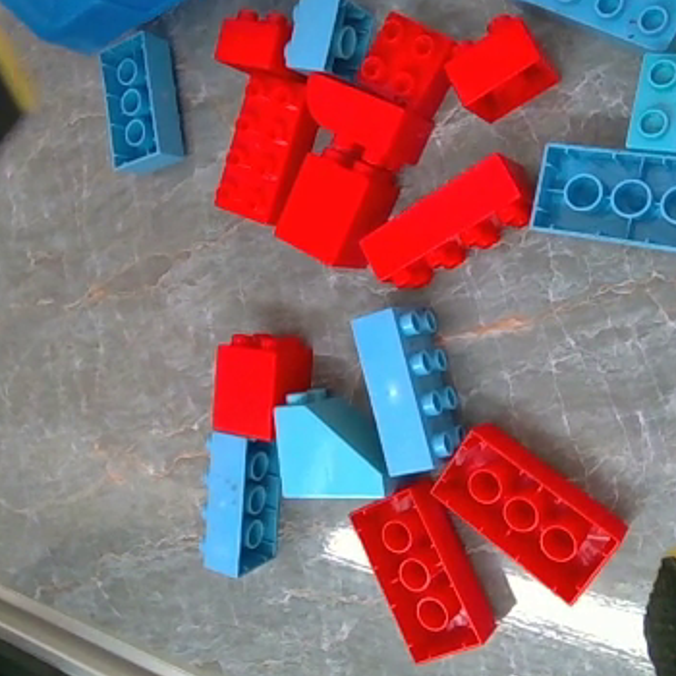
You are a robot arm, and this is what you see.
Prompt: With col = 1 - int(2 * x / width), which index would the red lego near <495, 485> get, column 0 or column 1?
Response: Column 0.

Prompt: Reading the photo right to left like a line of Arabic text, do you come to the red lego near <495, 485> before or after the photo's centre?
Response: Before.

